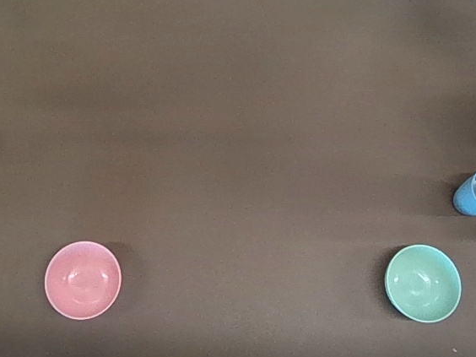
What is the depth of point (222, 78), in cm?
115.6
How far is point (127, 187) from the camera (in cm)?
107.9
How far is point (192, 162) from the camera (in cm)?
109.6
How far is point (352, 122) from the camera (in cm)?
112.0
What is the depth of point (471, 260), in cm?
103.3
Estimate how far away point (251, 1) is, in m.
1.210
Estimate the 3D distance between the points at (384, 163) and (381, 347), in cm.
34.6
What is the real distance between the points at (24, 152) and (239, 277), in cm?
48.7
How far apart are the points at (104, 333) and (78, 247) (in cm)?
16.0
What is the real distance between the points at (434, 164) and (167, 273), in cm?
56.7
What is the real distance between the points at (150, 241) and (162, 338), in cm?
17.6
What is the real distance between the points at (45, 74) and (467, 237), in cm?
89.9
